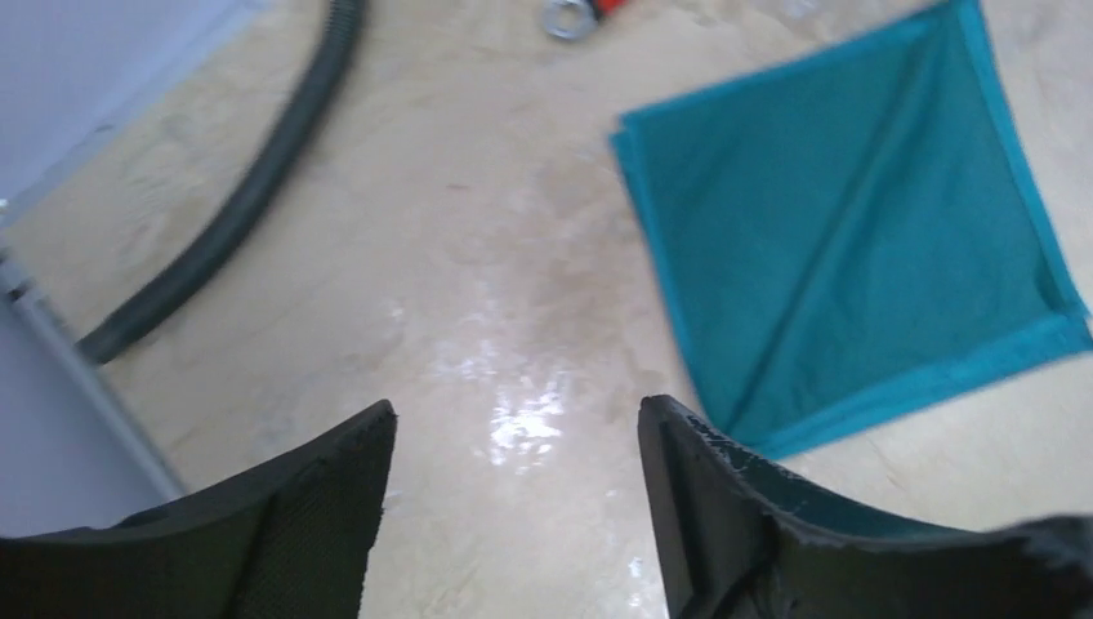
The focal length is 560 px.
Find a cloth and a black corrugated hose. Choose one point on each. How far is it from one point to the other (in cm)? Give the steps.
Cloth: at (866, 286), depth ≈ 35.4 cm
Black corrugated hose: at (187, 274), depth ≈ 36.7 cm
Gap in the image plane ≈ 44.6 cm
Depth gap = 36.7 − 35.4 = 1.3 cm
Distance = √(gap in the image plane² + depth gap²) = √(44.6² + 1.3²) = 44.6 cm
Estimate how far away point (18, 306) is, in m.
0.41
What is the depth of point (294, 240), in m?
0.38
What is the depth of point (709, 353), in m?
0.36
